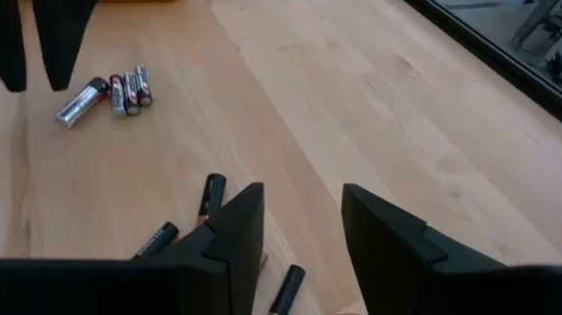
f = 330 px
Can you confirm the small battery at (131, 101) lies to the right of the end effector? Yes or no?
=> No
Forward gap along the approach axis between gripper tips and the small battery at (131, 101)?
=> 15.4 centimeters
